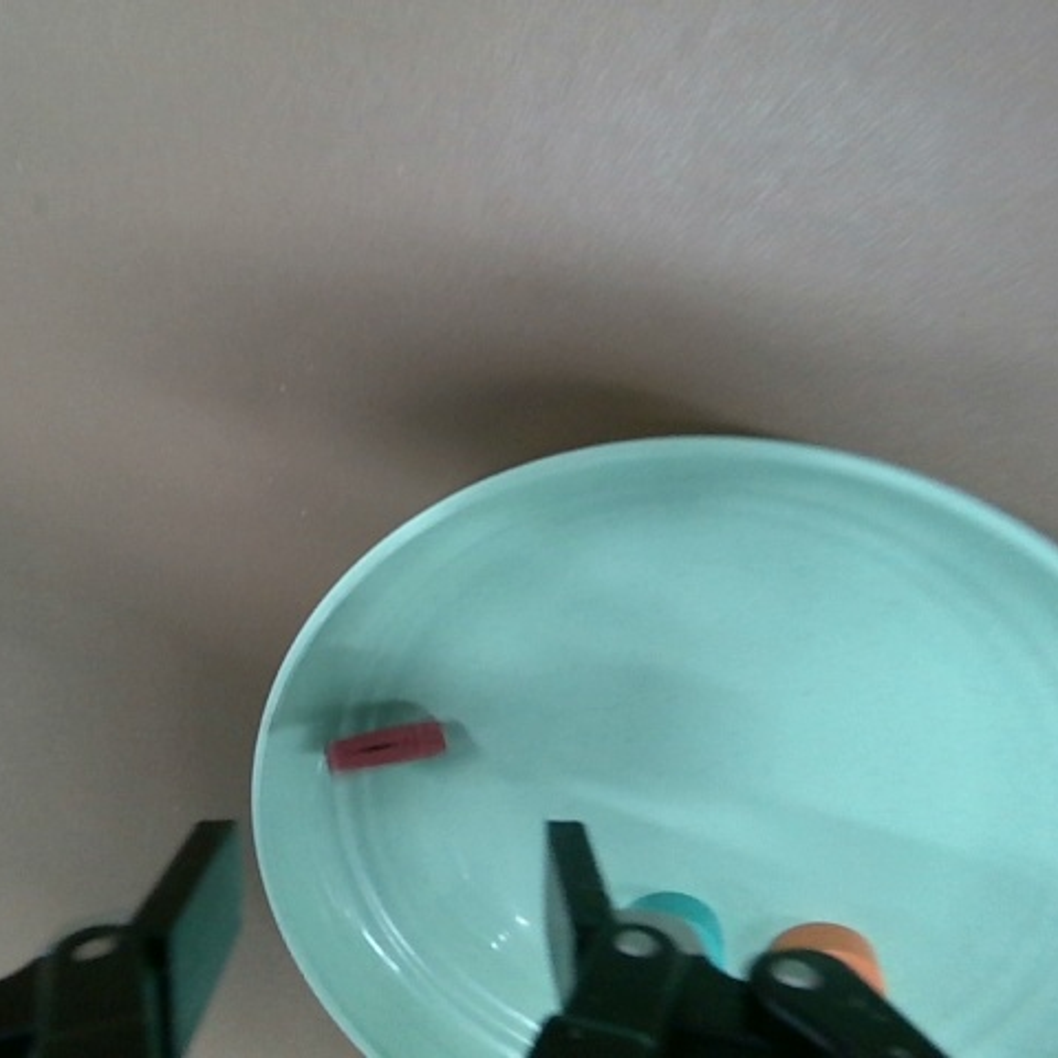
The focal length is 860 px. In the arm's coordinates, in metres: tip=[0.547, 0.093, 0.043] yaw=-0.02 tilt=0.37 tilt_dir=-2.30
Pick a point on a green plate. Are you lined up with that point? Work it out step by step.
Green plate: at (816, 688)
Going straight down, the gripper lands at: (438, 747)
Gap right in the image ≈ 0.081 m
Gap up in the image ≈ 0.022 m
Image right, in the arm's axes = (cos(yaw), sin(yaw)) = (cos(-0.02), sin(-0.02)) = (1.000, -0.020)
Image up, in the arm's axes = (-sin(yaw), cos(yaw)) = (0.020, 1.000)
Move = gap right · image right + gap up · image up = 0.081 · (1.000, -0.020) + 0.022 · (0.020, 1.000) = (0.081, 0.020) m
Goal = tip + move = (0.547, 0.093) + (0.081, 0.020) = (0.628, 0.113) m
Distance to move = √(0.081² + 0.020²) = 0.083 m
Lined up (within 0.02 m)? 0.083 ≥ 0.02, so no
